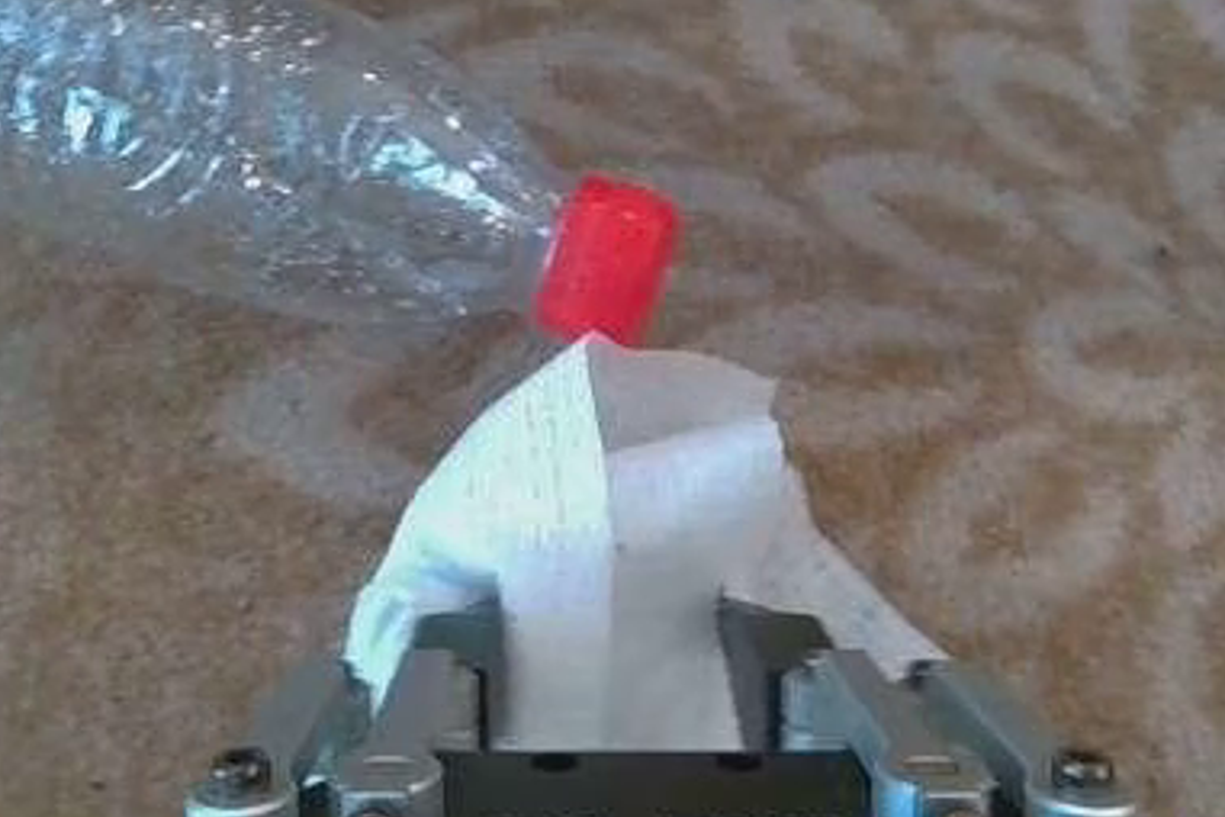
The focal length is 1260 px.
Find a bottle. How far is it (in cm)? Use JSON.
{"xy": [200, 120], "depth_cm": 23.1}
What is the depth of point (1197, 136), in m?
0.31
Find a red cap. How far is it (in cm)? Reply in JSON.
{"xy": [615, 246], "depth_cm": 23.0}
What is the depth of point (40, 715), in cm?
22.5
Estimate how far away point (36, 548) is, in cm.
24.1
